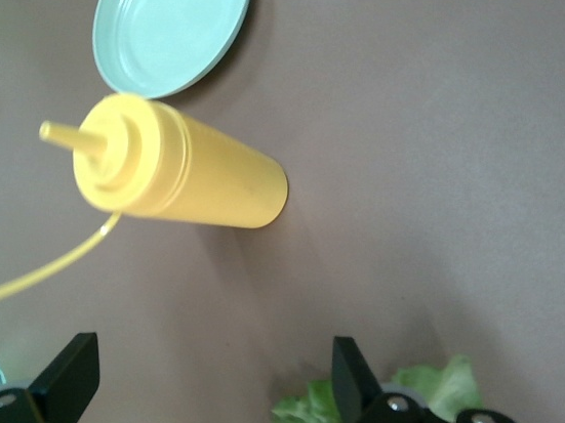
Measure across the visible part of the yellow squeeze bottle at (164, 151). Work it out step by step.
Real span ≈ 5.9 cm
Edges: (154, 217), (172, 108)
Apparent span = √((172 − 154)² + (217 − 108)²) = 110 px
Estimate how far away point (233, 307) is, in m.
0.341
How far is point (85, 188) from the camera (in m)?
0.204
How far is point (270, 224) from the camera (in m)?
0.334
